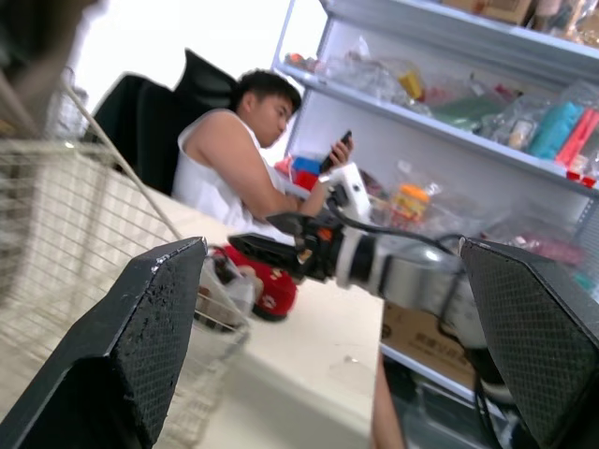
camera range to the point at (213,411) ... 0.285m
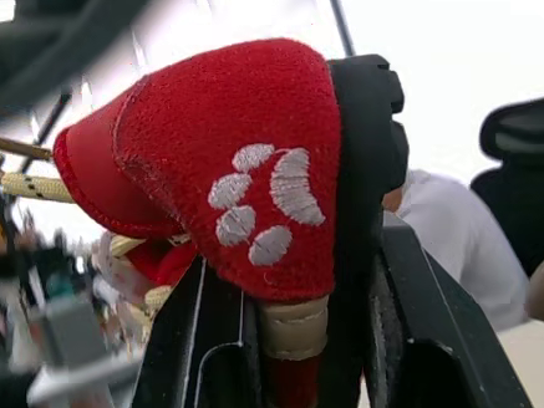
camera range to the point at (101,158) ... 0.086m
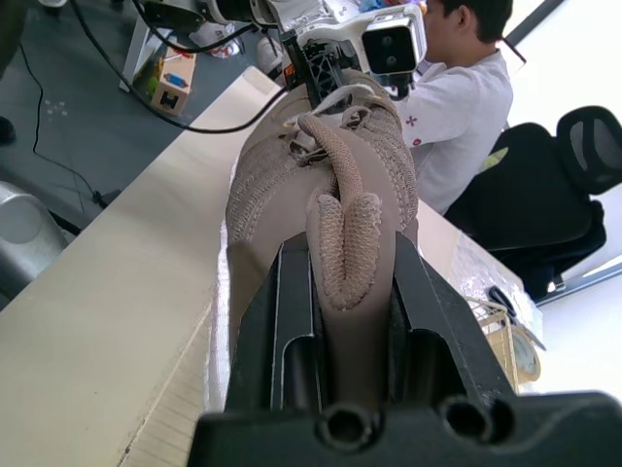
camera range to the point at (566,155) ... 1.045m
